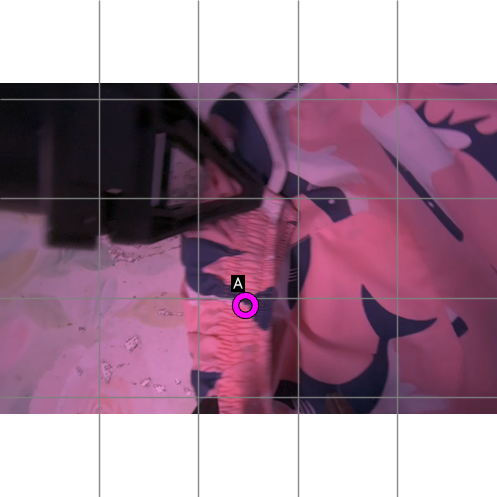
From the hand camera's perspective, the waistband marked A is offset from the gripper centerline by 1.4 centimetres up.
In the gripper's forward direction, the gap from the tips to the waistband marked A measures 4.0 centimetres.
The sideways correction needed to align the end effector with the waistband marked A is 0.9 centimetres to the left.
